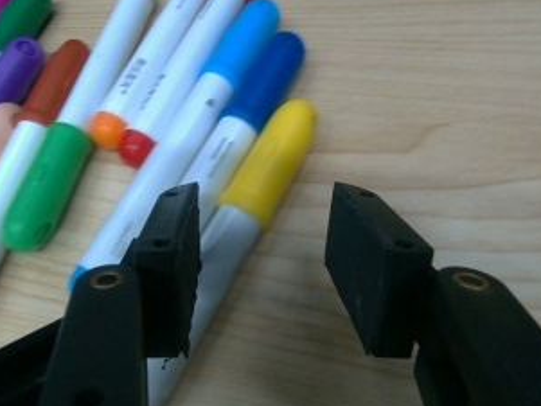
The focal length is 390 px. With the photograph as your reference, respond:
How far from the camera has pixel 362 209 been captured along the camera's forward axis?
0.283ft

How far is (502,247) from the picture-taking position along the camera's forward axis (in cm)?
12.2

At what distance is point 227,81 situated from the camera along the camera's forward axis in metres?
0.141

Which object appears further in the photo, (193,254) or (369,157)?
(369,157)

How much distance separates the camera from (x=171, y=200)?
0.086 metres

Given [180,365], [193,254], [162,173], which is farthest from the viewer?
[162,173]

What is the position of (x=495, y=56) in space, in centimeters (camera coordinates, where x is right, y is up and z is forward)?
(8.4, 5.5, 15.5)

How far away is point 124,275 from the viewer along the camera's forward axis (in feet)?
0.216

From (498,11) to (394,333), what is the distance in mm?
151

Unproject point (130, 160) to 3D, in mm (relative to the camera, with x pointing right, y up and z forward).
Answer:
(-50, 15, 135)

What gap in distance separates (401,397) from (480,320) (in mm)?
54

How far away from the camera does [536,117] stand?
0.142 metres

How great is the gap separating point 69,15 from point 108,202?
11.9 centimetres

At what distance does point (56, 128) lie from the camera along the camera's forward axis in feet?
0.441

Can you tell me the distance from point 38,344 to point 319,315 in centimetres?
7.7

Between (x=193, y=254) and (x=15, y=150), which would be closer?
(x=193, y=254)

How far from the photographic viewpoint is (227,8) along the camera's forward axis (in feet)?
0.529

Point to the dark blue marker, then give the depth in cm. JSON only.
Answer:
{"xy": [254, 96], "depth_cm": 13.7}

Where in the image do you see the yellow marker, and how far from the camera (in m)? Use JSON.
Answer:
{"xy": [268, 164], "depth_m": 0.123}
